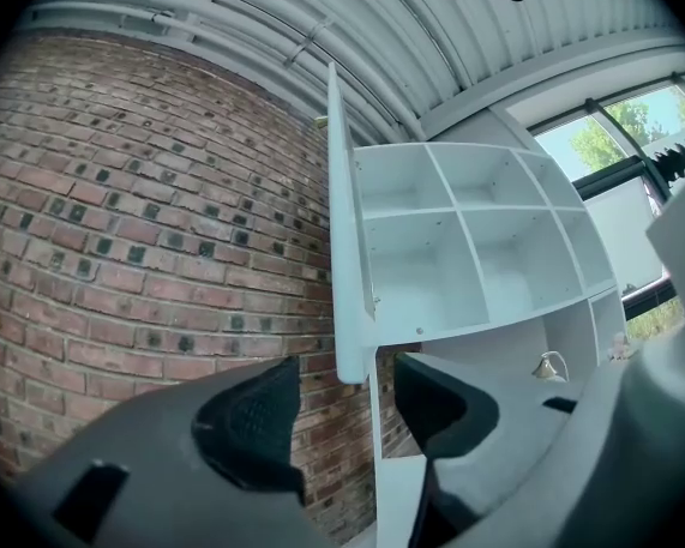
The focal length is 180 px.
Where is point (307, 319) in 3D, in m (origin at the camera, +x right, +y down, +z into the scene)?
(-0.113, 0.148, 0.573)

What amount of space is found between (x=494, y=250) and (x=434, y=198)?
0.360 meters

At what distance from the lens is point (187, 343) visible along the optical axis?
1.067 feet

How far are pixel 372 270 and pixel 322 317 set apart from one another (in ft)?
0.831

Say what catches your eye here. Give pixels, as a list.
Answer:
- window (618, 144)

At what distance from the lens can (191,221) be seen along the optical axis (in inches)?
15.37

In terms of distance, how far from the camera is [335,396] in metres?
0.551

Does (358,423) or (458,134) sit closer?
(358,423)

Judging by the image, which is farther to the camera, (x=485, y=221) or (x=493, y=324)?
(x=485, y=221)

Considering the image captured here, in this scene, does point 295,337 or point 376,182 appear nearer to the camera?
point 295,337

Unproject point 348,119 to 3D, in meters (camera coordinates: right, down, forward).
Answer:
(0.035, -0.995, 0.945)

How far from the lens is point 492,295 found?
0.580 m

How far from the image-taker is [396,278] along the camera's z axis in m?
0.655

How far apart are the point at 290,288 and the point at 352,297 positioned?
47.8 cm

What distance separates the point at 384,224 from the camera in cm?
50.5

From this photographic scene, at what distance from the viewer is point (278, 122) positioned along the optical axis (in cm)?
72.5

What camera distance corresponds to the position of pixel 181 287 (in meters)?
0.346

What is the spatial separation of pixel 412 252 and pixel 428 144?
1.399 ft
